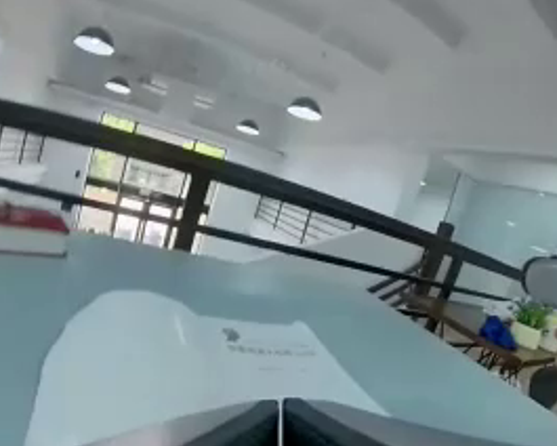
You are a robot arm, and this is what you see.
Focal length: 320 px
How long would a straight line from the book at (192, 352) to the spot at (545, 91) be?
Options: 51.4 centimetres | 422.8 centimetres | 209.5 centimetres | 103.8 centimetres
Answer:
422.8 centimetres
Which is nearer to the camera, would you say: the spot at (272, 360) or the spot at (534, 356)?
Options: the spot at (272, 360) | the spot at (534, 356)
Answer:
the spot at (272, 360)
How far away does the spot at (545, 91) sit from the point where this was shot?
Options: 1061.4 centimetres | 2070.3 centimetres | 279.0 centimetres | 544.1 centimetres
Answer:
279.0 centimetres
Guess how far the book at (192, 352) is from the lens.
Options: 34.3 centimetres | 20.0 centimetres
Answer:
34.3 centimetres
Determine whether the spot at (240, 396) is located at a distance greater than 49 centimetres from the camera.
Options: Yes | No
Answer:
No
